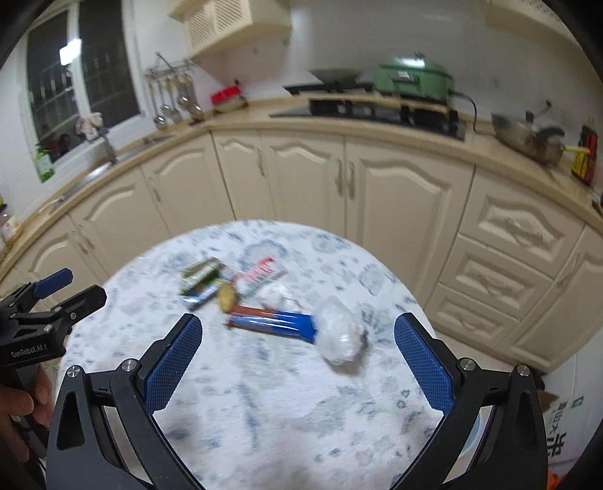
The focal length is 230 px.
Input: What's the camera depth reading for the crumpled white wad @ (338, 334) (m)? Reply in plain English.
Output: 0.199 meters from the camera.
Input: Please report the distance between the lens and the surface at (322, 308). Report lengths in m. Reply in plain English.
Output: Somewhere near 0.237 meters.
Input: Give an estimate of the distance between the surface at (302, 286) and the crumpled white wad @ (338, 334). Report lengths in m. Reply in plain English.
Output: Approximately 0.112 meters.
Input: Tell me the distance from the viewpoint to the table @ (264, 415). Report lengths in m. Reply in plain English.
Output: Estimated at 0.183 meters.
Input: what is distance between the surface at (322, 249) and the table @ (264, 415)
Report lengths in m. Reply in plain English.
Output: ~0.243 meters
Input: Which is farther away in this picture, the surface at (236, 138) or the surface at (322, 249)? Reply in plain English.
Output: The surface at (236, 138), it's more distant.
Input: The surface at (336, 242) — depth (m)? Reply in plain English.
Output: 0.361 meters or so.
